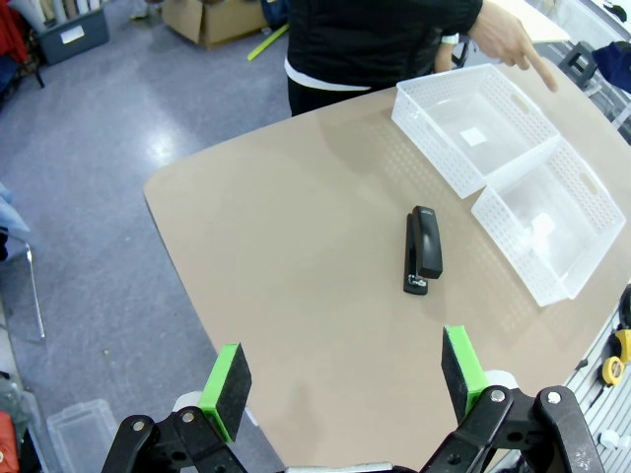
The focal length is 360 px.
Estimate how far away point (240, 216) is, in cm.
47.5
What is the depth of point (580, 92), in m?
0.82
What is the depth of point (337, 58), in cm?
65.3
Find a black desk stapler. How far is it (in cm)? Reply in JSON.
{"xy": [424, 253], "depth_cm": 42.2}
